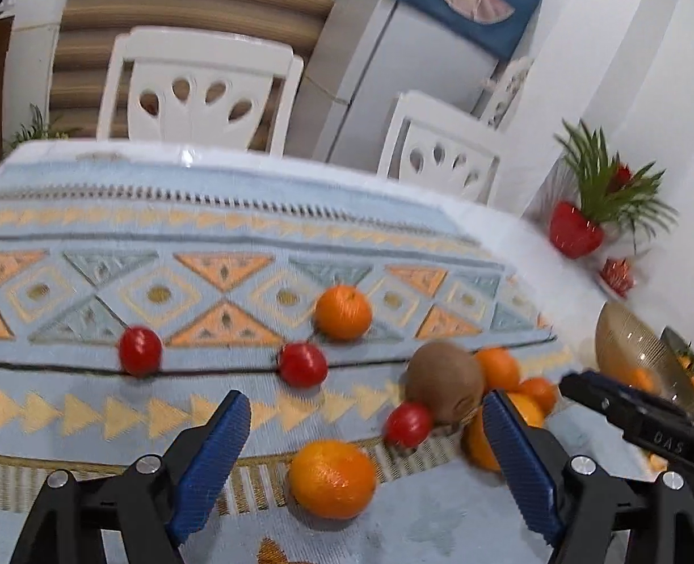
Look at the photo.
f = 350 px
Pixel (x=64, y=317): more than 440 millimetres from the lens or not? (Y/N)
N.
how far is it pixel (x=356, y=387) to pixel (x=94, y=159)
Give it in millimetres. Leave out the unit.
419
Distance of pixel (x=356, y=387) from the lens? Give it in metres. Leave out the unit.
0.233
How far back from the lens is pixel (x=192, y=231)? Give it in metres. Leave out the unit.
0.284
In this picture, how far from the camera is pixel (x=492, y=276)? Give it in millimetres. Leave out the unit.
432
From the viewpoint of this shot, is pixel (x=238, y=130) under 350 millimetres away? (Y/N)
N.
